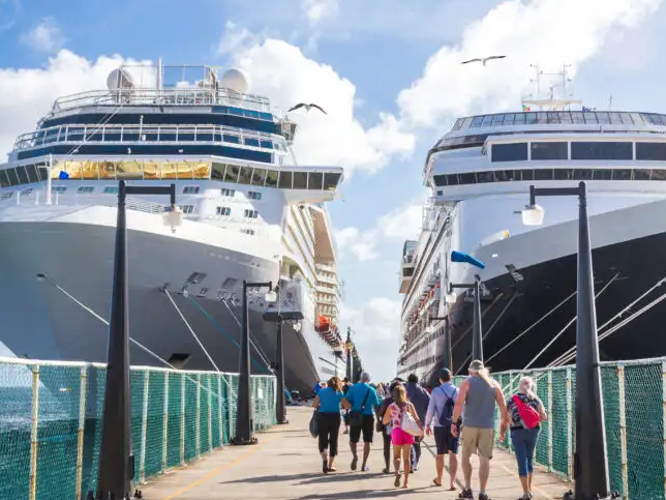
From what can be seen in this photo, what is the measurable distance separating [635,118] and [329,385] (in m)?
26.3

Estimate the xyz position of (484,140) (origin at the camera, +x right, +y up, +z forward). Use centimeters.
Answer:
(586, 424, 3808)

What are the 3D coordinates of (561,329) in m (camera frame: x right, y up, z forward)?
(6.35, -2.22, 27.45)

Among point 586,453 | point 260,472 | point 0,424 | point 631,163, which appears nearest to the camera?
point 586,453

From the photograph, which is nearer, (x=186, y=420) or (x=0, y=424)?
(x=186, y=420)

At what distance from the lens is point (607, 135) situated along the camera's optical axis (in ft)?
109

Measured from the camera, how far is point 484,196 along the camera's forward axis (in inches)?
1352

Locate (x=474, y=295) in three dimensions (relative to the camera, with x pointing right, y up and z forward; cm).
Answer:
(397, -128, 2779)

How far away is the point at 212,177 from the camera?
112 feet

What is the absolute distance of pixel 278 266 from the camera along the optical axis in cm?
3221

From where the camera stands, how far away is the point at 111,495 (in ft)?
35.4

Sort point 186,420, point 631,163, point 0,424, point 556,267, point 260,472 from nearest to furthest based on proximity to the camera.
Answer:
point 260,472 < point 186,420 < point 556,267 < point 631,163 < point 0,424

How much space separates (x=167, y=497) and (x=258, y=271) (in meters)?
19.1

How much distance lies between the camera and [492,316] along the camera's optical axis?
29.5 m

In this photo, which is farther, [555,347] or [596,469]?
[555,347]

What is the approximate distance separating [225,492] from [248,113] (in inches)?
1144

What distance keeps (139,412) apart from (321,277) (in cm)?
5141

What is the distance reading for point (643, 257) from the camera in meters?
23.6

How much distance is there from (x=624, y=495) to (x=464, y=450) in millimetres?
1756

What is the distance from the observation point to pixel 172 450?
1632 cm

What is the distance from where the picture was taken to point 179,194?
110 ft

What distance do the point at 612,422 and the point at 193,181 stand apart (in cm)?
2193
